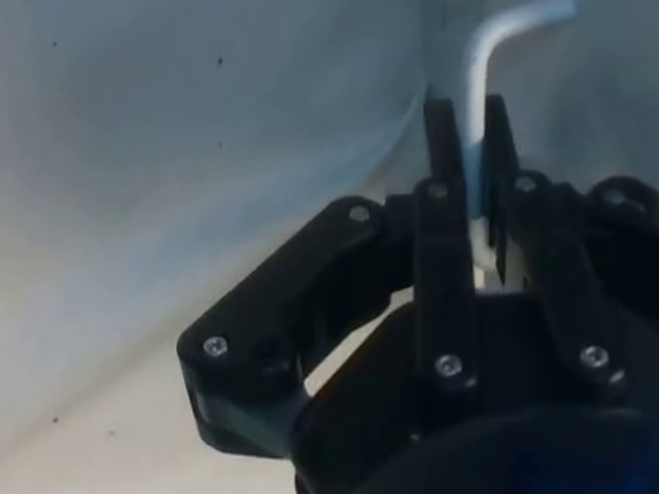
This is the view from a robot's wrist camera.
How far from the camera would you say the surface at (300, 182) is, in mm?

541 millimetres

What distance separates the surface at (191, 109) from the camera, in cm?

49 centimetres

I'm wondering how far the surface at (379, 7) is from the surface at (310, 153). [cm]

8 centimetres

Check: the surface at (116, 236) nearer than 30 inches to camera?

Yes

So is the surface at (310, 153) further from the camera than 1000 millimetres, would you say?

No

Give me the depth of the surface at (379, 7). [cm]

52 centimetres

